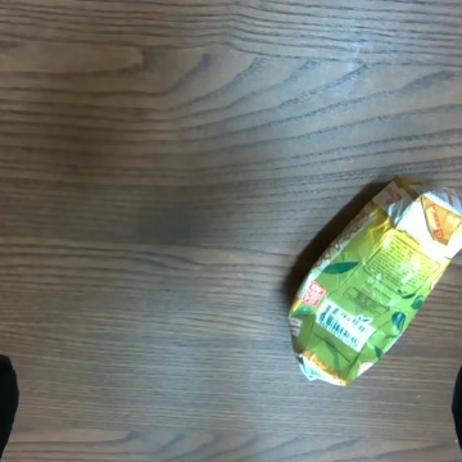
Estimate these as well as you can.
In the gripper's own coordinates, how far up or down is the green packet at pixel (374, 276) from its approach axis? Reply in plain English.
The TCP, moving up or down in the end effector's frame to center on the green packet at pixel (374, 276), needs to go 5.9 cm down.
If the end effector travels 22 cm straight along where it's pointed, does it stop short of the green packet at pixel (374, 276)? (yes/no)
No.
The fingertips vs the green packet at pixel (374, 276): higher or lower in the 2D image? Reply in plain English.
The fingertips are lower in the 2D image.
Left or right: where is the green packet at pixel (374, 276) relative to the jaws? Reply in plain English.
Relative to my fingers, the green packet at pixel (374, 276) is on my right.
